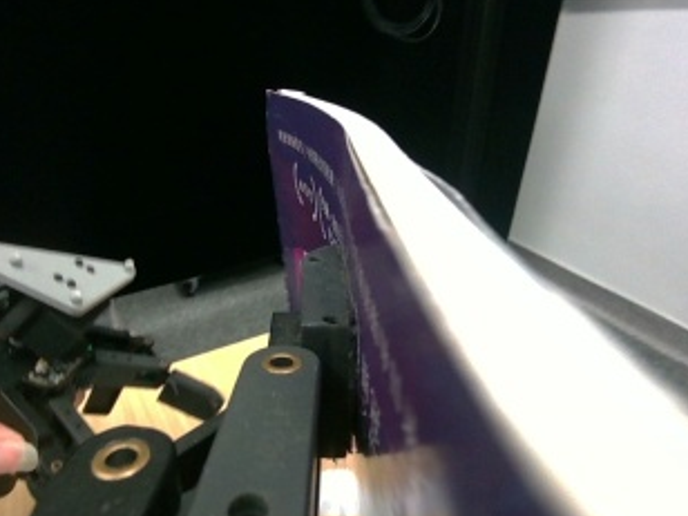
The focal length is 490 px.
1. Tell me the distance between the surface at (x=188, y=27) and the surface at (x=23, y=237). I need it in m. Digits only.
0.65
2. Estimate how far the surface at (x=103, y=18) lies from the surface at (x=595, y=164) in the physical scene. I need it in m. Digits only.
1.40
3. Quick check: how far is the surface at (x=597, y=146) from the surface at (x=619, y=313)? I need it in m. Digits only.
0.53
4. What's the distance to the surface at (x=619, y=313) from the camera position? I need it in m. Digits only.
1.57
5. What's the camera depth reading for the surface at (x=103, y=18)? I need it in m. Digits only.
1.01
